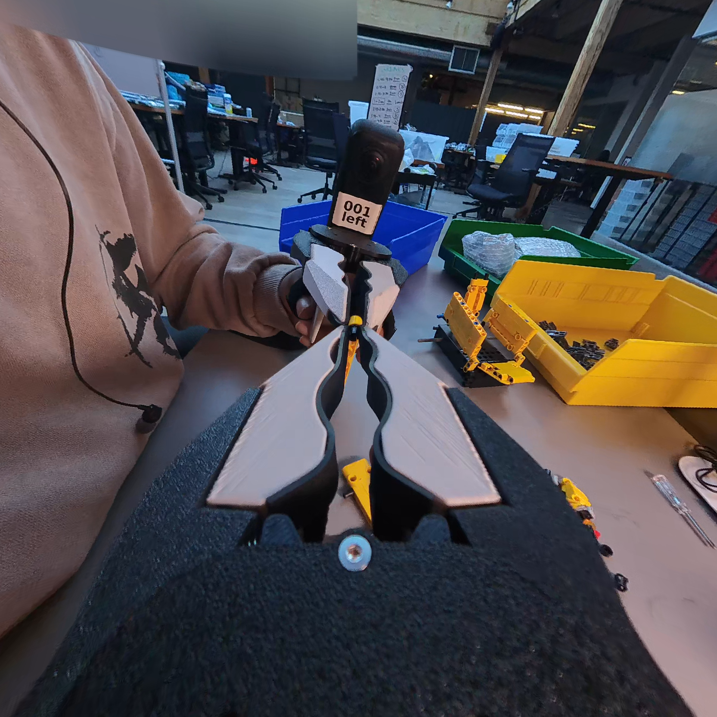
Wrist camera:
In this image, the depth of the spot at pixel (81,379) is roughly 188 millimeters.
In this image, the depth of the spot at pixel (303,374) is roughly 101 millimeters.
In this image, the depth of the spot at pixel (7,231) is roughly 152 millimeters.
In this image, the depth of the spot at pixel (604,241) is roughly 4679 millimeters.
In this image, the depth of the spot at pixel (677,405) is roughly 370 millimeters.
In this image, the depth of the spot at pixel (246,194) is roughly 3934 millimeters.
